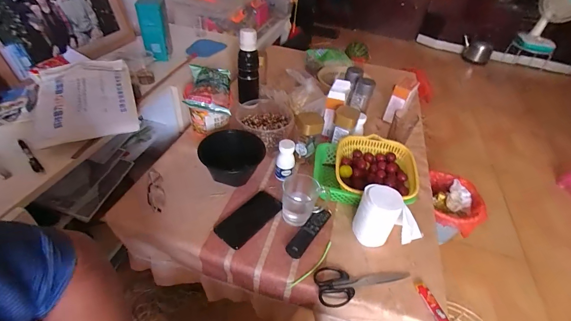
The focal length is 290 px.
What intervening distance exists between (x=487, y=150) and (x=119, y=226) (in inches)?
71.58

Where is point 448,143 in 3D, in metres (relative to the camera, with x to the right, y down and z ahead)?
(0.997, -0.101, 1.787)

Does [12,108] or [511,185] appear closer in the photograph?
[12,108]

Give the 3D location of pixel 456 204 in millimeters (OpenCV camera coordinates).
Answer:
(630, 163, 1073)

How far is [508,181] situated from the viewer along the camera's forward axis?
148.2 cm

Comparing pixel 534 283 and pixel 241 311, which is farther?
pixel 534 283

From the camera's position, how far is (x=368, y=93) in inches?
33.87

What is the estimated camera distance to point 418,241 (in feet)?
2.17

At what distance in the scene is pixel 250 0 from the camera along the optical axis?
1409 mm

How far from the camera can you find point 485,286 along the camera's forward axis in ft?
3.36

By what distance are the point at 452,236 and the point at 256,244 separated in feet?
2.94

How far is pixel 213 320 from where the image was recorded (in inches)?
34.93

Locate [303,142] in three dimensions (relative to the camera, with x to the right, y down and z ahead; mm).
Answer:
(49, -47, 785)

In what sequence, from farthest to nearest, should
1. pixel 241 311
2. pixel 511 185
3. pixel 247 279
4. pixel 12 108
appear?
pixel 511 185, pixel 241 311, pixel 12 108, pixel 247 279

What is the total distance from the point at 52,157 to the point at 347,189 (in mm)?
631

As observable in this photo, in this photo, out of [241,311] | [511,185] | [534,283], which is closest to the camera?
[241,311]

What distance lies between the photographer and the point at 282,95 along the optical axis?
3.312 ft

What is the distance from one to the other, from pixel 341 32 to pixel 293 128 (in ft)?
7.14

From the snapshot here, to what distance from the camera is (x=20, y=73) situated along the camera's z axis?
769 mm

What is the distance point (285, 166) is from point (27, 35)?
2.529 ft

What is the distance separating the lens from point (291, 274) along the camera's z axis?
0.60 m

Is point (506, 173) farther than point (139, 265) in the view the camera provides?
Yes

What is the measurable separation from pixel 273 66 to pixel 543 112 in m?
2.11
